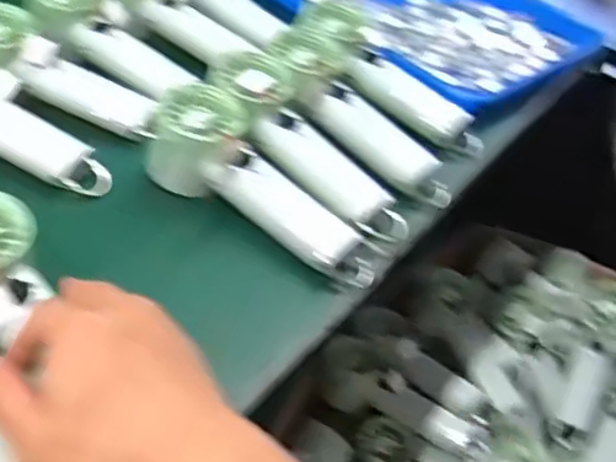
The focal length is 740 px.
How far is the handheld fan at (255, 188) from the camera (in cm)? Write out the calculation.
Endpoints: (146, 149), (375, 271)
Actual size ≈ 19.0 cm
Size in pixels = √((375 − 146)² + (271 − 149)²) = 259 px
Distance = focal length × actual size / size in pixels = 740 × 19.0 / 259 = 54.3 cm
